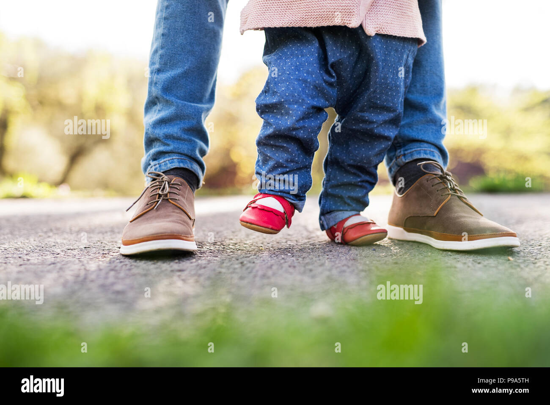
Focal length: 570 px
[request] How wide is the child's blue polka dot pants, so I know how far to open the claw?
[reply] About 26.2 cm
[request] distance from camera to the brown leather shoe at column 444, row 216?
[reply] About 104.8 cm
